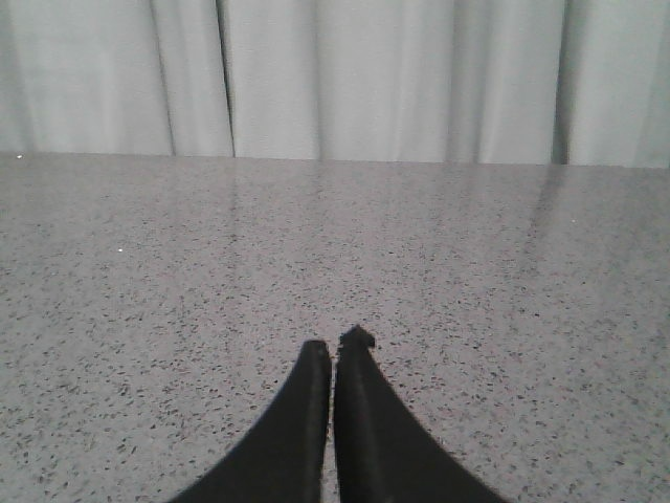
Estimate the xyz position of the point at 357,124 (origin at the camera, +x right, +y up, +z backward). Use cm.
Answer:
(2.7, 13.3, -64.4)

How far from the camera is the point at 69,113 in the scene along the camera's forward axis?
60.9cm

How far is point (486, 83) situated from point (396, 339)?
1.421 ft

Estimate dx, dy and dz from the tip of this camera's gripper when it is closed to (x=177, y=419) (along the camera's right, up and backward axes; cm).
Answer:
(-6.9, -5.0, -11.2)

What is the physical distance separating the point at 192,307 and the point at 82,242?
13.7 centimetres

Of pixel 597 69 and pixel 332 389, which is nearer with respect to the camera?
pixel 332 389

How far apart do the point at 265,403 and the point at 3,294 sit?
0.638 ft

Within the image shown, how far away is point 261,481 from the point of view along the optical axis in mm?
65

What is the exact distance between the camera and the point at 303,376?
9.4cm

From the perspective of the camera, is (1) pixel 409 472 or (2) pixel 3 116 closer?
(1) pixel 409 472

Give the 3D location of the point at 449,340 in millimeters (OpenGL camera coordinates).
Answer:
(64, -61, -290)

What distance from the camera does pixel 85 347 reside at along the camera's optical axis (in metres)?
0.27

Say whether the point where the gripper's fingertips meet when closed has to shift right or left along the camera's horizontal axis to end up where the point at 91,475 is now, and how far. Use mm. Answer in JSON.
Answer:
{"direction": "left", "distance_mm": 93}

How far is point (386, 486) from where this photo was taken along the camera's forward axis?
6.4 centimetres

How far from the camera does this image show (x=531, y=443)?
8.74 inches

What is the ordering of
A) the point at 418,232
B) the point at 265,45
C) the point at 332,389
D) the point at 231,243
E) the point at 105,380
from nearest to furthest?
the point at 332,389, the point at 105,380, the point at 231,243, the point at 418,232, the point at 265,45

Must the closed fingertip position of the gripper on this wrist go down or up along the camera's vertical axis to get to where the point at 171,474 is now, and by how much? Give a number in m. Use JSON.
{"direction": "down", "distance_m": 0.061}

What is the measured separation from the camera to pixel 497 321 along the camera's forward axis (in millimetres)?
310

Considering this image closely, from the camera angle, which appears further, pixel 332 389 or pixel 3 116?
pixel 3 116

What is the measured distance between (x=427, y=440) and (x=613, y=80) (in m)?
0.66

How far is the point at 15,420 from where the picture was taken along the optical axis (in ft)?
0.73

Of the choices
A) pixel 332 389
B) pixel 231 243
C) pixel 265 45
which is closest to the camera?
pixel 332 389

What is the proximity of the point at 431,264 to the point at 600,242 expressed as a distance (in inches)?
6.09

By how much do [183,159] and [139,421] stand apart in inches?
16.99

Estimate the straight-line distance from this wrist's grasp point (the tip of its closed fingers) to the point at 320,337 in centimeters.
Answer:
17.4

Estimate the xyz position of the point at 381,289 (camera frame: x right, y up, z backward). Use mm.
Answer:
(30, -39, -341)

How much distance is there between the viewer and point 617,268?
384 millimetres
